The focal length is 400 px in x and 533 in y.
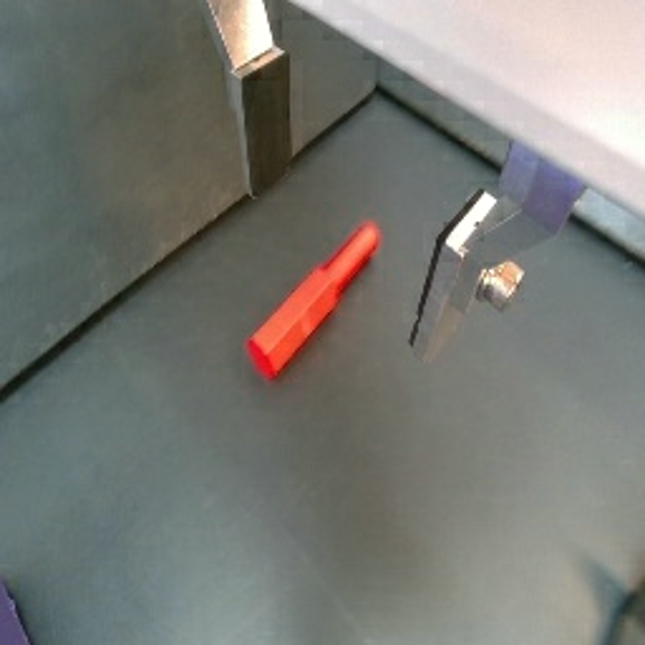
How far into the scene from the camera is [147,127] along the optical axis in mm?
243

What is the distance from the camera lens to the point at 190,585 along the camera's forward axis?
174mm

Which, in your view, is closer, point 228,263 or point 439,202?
point 228,263

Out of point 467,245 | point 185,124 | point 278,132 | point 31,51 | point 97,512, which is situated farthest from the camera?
point 185,124

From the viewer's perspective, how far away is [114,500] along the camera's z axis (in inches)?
7.50

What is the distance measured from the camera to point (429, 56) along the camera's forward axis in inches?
2.75

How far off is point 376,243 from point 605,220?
0.17 metres

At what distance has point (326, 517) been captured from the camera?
7.45 inches

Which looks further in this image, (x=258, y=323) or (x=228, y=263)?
(x=228, y=263)

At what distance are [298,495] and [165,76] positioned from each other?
20.8 centimetres

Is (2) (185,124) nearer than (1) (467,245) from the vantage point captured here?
No

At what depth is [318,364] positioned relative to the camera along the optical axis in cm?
22.8

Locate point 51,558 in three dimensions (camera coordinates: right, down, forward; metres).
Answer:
(-0.120, 0.080, 0.178)

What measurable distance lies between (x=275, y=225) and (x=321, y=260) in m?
0.04

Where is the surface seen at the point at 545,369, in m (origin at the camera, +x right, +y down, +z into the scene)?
(0.136, 0.019, 0.230)

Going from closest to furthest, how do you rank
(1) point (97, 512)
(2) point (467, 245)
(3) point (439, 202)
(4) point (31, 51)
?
(2) point (467, 245)
(1) point (97, 512)
(4) point (31, 51)
(3) point (439, 202)

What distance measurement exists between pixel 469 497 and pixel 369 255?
0.13 m

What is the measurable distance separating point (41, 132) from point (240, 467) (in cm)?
17.5

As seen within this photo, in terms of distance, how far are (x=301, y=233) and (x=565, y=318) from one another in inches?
6.96

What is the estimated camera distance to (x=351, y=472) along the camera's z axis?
200 mm

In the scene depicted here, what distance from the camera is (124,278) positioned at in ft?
0.78

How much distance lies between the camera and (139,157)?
24.2 cm

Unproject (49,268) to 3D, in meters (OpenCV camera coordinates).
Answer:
(-0.148, -0.024, 0.217)
